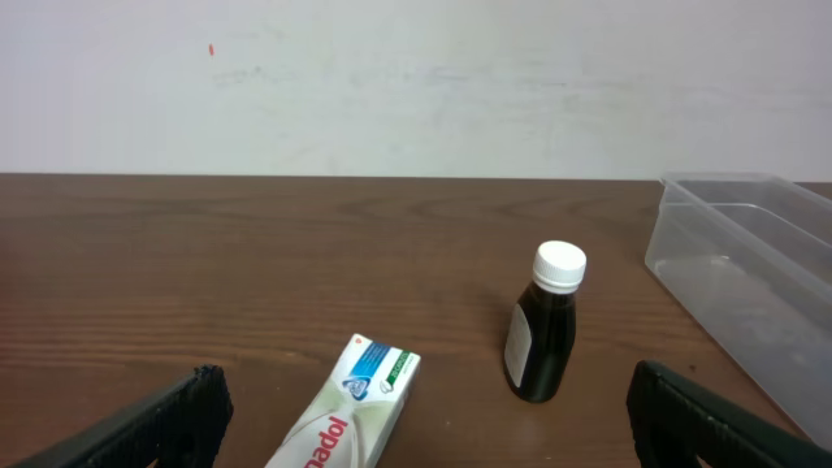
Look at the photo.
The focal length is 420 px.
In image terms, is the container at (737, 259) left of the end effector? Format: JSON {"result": false}
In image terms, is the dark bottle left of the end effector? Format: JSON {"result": false}
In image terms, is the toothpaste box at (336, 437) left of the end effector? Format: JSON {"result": true}
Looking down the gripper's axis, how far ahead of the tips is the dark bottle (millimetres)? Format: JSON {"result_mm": 142}
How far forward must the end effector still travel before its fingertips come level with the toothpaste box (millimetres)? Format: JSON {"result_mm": 89}
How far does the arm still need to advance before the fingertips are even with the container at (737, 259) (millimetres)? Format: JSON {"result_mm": 211}
